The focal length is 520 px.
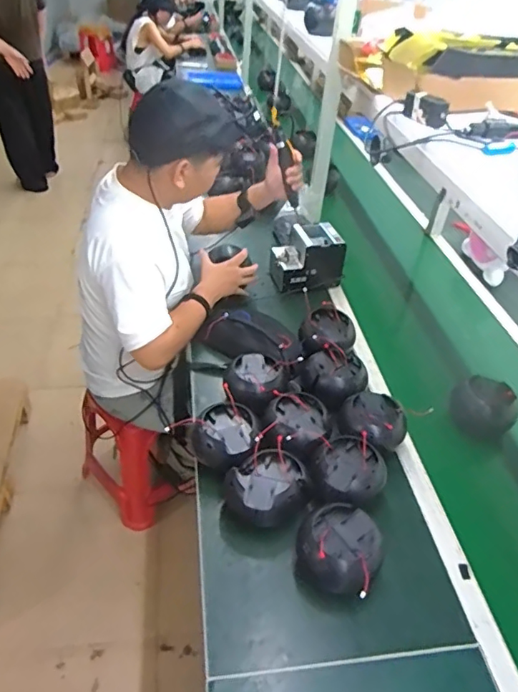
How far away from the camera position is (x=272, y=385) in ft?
3.37

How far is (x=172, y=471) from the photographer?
1.59m

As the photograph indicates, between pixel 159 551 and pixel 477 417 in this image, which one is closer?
pixel 477 417

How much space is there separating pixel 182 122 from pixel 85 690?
1343 millimetres

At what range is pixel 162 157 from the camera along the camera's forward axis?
1.02 meters

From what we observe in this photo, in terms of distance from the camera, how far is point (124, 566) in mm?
1511

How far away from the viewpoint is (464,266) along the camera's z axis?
165.9cm

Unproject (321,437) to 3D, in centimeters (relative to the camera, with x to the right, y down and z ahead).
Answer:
(11.4, 16.6, 94.3)

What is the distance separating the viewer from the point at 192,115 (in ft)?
3.33

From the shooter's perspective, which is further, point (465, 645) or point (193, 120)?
point (193, 120)

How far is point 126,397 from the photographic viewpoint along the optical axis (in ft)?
4.34

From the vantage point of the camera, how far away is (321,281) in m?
1.42

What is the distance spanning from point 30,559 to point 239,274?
105.4 centimetres

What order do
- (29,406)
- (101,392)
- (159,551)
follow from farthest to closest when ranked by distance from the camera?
(29,406) → (159,551) → (101,392)

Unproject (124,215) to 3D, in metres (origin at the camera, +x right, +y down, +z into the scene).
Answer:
(-0.291, -0.280, 1.117)

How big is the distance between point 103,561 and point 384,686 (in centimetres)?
105.1

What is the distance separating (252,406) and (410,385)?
81.9 cm

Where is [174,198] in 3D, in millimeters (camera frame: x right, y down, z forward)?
(-184, -321, 1125)

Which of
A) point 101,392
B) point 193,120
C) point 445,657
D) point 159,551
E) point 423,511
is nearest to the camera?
point 445,657

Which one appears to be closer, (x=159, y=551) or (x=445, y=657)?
(x=445, y=657)

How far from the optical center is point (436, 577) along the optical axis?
83.1 centimetres

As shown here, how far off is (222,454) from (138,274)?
42.5 centimetres

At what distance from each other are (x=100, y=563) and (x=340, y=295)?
1046 mm
